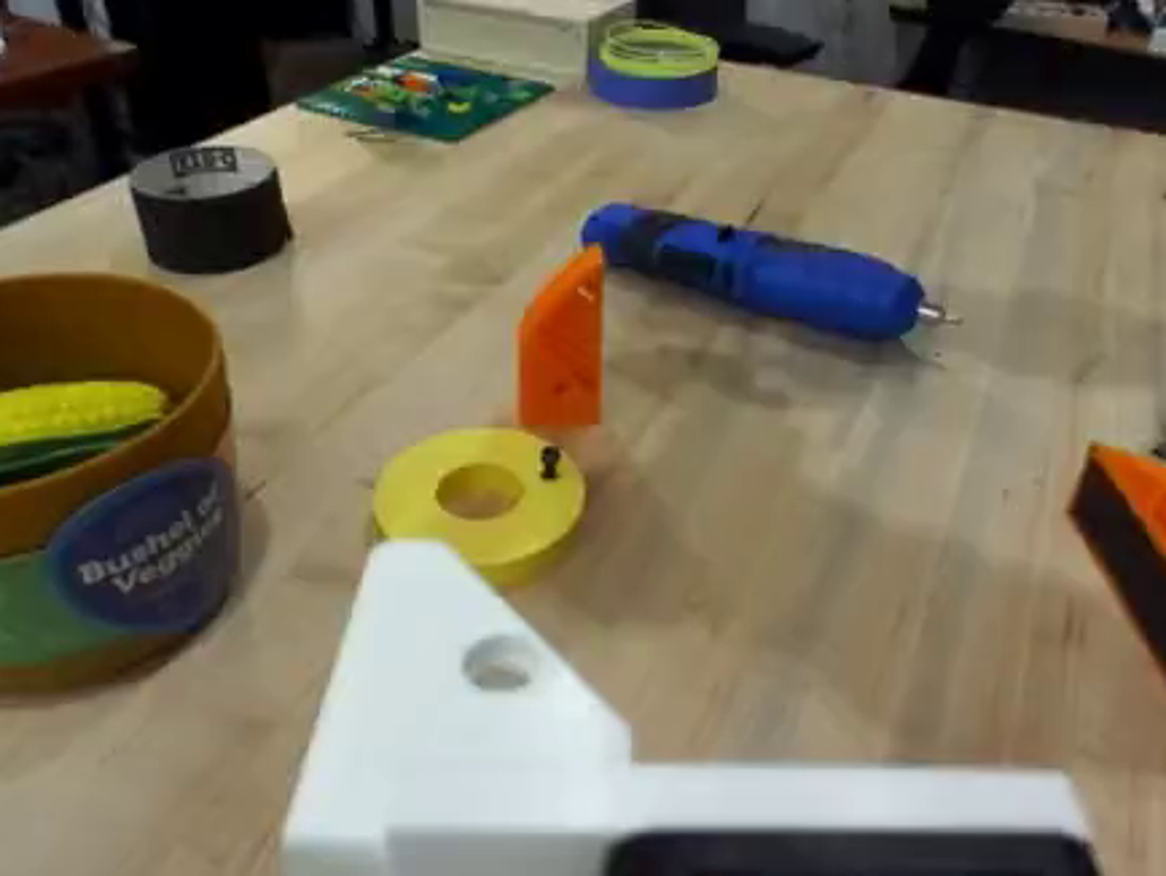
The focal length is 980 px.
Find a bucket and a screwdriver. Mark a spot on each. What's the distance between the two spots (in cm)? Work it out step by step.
Bucket: pixel (30, 584), depth ≈ 30.0 cm
Screwdriver: pixel (831, 288), depth ≈ 53.3 cm
Difference across the image ≈ 31.9 cm
Depth difference = 53.3 - 30.0 = 23.3 cm
Distance = √(difference across the image² + depth difference²) = √(31.9² + 23.3²) = 39.5 cm
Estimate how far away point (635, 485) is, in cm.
44.6
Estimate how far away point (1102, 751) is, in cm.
34.0
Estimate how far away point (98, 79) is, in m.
1.28
